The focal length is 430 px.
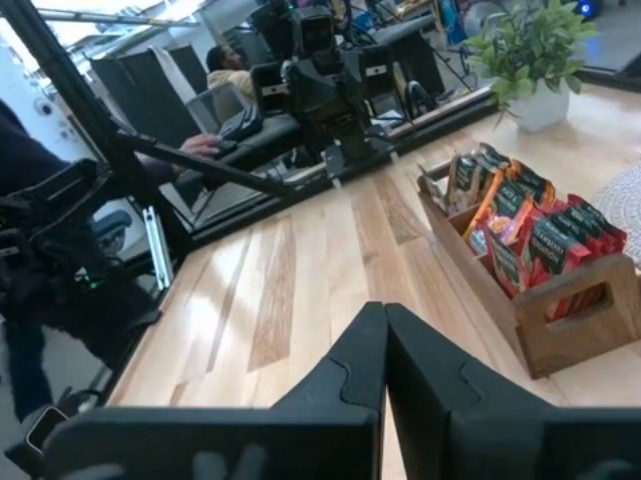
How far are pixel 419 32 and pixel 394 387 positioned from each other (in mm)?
1194

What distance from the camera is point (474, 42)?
57.7 centimetres

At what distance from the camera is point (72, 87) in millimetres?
677

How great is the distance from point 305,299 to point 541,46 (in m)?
0.410

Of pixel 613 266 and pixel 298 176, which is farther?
pixel 298 176

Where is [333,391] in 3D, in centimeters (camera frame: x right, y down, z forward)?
(0.2, 2.2, 6.2)

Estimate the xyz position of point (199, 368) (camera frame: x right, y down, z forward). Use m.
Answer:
(-0.126, 0.135, 0.459)

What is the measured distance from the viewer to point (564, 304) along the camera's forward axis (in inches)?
9.78

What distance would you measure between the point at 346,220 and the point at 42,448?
0.417m

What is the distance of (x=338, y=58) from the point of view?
56.8 cm

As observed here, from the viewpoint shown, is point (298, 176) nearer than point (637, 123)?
No

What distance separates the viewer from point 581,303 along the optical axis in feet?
0.819

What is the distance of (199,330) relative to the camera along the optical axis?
532 mm

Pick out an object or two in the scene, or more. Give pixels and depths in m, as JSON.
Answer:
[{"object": "small flat square tea sachets", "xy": [530, 228], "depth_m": 0.293}]

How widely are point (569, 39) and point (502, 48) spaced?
0.076 meters

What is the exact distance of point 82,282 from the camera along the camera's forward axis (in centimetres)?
84.2

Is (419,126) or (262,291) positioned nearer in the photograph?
(262,291)

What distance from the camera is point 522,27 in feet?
1.705
